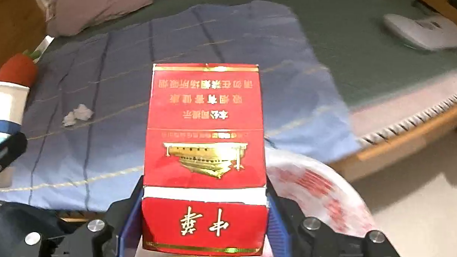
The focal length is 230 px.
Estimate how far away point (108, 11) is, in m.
0.893
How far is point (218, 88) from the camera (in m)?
0.111
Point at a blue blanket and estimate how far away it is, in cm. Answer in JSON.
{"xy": [88, 164], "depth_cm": 40.0}
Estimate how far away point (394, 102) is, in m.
0.362
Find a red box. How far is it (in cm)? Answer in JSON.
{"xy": [203, 158], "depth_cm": 10.1}
